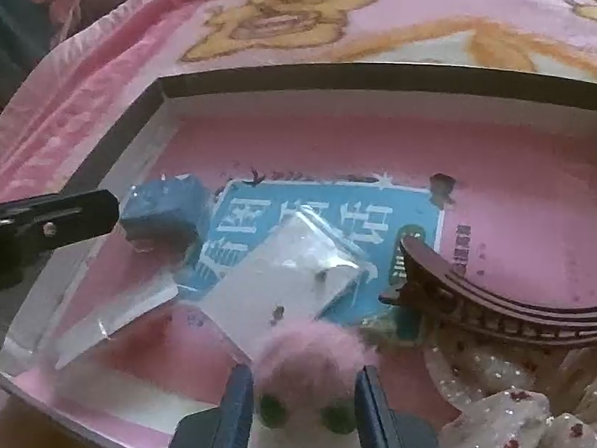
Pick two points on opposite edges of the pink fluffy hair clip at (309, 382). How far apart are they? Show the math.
Physical span ≈ 3.7 cm
Edges: (306, 426), (315, 321)
Span in pixels = √((315 - 306)² + (426 - 321)²) = 105 px
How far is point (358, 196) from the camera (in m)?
0.221
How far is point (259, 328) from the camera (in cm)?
17.8
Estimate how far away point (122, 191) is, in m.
0.268
